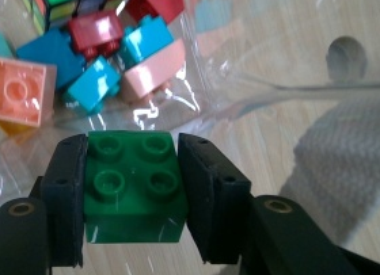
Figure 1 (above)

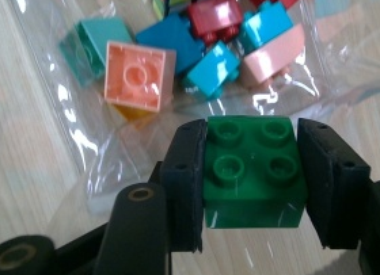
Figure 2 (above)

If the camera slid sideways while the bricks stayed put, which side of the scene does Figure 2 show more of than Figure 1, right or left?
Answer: left
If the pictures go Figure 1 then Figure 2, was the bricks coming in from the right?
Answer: no
